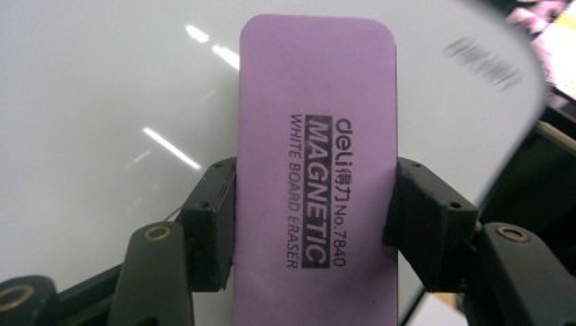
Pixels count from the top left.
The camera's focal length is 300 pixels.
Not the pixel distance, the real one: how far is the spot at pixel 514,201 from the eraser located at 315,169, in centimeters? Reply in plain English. distance from the spot at pixel 514,201 to the eraser located at 315,169 is roughly 220.3 cm
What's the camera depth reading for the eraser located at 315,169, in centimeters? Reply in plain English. The eraser located at 315,169 is at a depth of 8.4 cm.
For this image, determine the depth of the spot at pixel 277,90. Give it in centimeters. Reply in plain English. The depth at the spot at pixel 277,90 is 8.5 cm.
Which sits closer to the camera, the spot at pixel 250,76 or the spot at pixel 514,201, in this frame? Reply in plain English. Comparing the spot at pixel 250,76 and the spot at pixel 514,201, the smaller distance from the camera belongs to the spot at pixel 250,76.
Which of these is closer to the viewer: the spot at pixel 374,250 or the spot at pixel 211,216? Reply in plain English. For the spot at pixel 374,250 versus the spot at pixel 211,216, closer to the camera is the spot at pixel 211,216.
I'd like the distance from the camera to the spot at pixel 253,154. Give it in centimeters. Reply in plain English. From where the picture was taken, the spot at pixel 253,154 is about 8.4 cm away.
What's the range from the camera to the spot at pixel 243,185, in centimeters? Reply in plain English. The spot at pixel 243,185 sits 8.5 cm from the camera.
